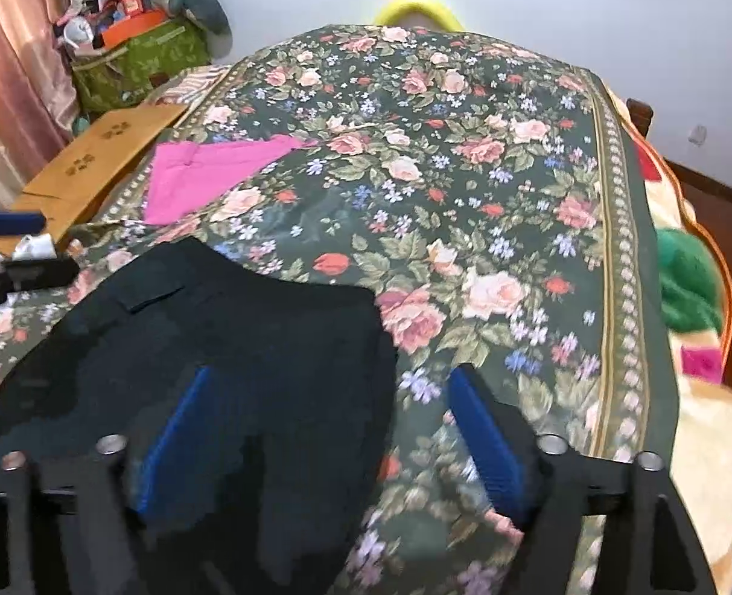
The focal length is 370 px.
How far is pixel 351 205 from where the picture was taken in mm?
348

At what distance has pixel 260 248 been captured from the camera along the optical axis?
12.83 inches

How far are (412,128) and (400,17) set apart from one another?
1.070 meters

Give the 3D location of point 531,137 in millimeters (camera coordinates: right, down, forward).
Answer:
(218, -201, 418)

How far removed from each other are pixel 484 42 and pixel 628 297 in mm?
579

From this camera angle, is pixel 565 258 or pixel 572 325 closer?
pixel 572 325

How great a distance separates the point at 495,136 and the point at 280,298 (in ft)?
1.230

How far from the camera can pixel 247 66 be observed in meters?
0.639

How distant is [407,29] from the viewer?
614 millimetres

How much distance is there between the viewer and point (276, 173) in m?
0.375

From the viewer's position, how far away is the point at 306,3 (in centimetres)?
116.0

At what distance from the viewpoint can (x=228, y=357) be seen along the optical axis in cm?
20.6

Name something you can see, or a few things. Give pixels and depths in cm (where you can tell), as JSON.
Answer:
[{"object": "green cloth", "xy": [687, 286]}, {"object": "green bag", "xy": [135, 63], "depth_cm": 107.0}, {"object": "wooden board", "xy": [99, 165], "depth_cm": 59.6}]

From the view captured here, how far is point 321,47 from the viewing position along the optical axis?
0.609m

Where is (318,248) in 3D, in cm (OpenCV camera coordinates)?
(-4.1, -4.3, 32.7)

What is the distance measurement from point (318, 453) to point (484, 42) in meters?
0.734

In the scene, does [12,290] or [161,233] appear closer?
[12,290]

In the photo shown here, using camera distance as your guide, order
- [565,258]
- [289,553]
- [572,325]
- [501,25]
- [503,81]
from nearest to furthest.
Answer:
1. [289,553]
2. [572,325]
3. [565,258]
4. [503,81]
5. [501,25]
